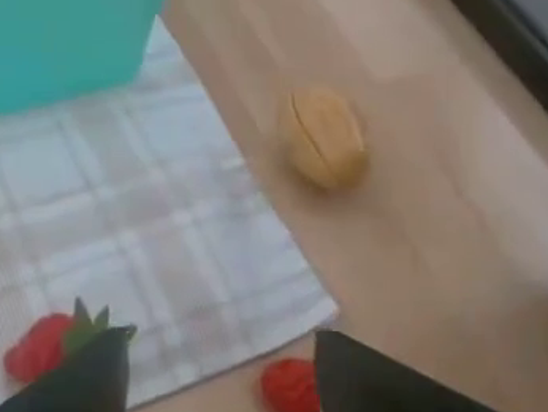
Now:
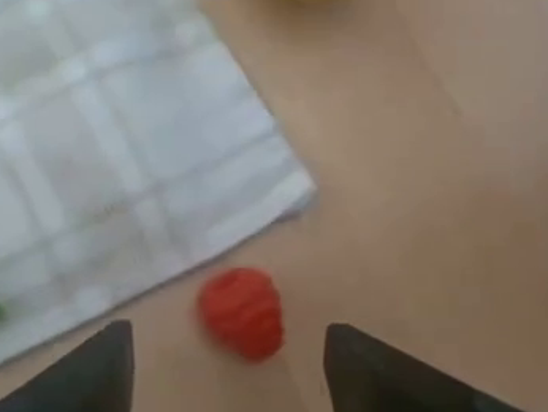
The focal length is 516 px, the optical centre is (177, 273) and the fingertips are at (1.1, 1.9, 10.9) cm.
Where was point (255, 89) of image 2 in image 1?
[296, 243]
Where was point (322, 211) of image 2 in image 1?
[343, 327]
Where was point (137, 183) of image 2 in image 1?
[222, 295]
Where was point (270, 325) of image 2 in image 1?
[312, 398]
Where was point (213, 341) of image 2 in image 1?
[269, 410]
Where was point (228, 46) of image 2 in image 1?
[278, 214]
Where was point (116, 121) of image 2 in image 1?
[209, 254]
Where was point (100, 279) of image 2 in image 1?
[192, 359]
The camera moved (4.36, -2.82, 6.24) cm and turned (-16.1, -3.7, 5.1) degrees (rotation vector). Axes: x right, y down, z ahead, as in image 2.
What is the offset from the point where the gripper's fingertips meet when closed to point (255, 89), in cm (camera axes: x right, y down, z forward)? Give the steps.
Same point in image 1: (296, 243)
Lens distortion: small
Corrected for the turn = (296, 243) rotated by (16.1, 3.7, -5.1) degrees = (330, 76)
Parallax in x = 330 - 255 = 75 px
Pixels from centre = 330 - 177 = 153 px
Depth = (focal length × move right - pixels from centre × move ahead) / parallax = (516 × 4.36 - 153 × 6.24) / 75 = (2249.76 - 954.72) / 75 = 1295.04 / 75 = 17.3 cm
Right of the camera = (x - centre x) × depth / focal length = (255 - 177) × 17.3 / 516 = 2.6 cm
Down from the camera = (y - centre y) × depth / focal length = (89 - 273) × 17.3 / 516 = -6.2 cm
Offset = (right, down, depth) - fingertips = (2.6, -6.2, 17.3) - (1.1, 1.9, 10.9) = (1.5, -8.1, 6.4) cm
Between the fingers? no
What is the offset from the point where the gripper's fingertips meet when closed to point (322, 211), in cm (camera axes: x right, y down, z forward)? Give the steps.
Same point in image 1: (343, 327)
Lens distortion: small
Corrected for the turn = (343, 327) rotated by (16.1, 3.7, -5.1) degrees = (381, 163)
Parallax in x = 381 - 322 = 59 px
Pixels from centre = 381 - 177 = 204 px
Depth = (focal length × move right - pixels from centre × move ahead) / parallax = (516 × 4.36 - 204 × 6.24) / 59 = (2249.76 - 1272.96) / 59 = 976.8 / 59 = 16.6 cm
Right of the camera = (x - centre x) × depth / focal length = (322 - 177) × 16.6 / 516 = 4.7 cm
Down from the camera = (y - centre y) × depth / focal length = (211 - 273) × 16.6 / 516 = -2.0 cm
Offset = (right, down, depth) - fingertips = (4.7, -2.0, 16.6) - (1.1, 1.9, 10.9) = (3.6, -3.9, 5.7) cm
Between the fingers? no
